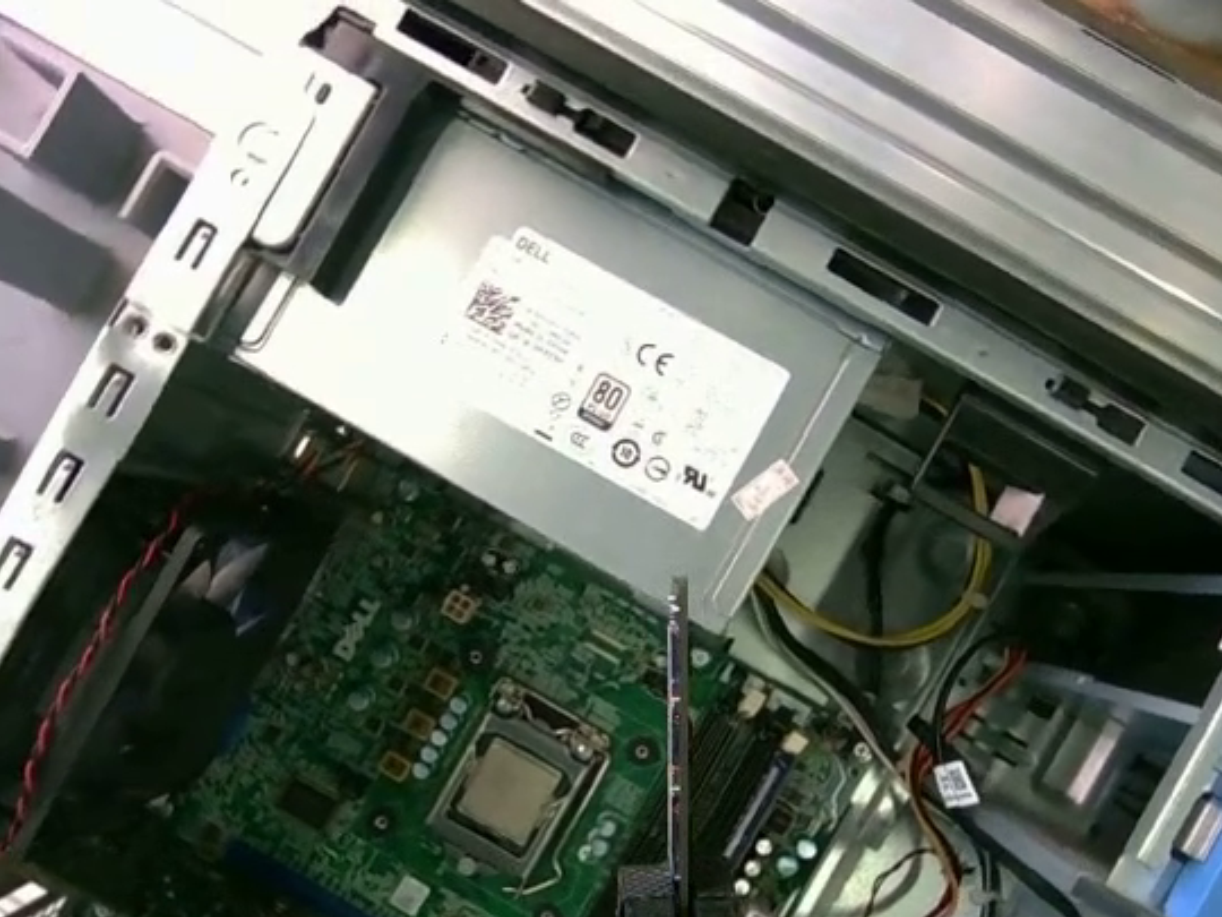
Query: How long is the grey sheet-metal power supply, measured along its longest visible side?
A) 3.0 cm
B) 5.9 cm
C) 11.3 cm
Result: C)
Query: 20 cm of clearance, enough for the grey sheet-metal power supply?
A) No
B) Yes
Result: B)
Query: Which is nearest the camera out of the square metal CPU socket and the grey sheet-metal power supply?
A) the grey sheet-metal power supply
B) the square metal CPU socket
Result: A)
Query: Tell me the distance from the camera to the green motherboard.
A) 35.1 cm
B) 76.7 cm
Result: A)
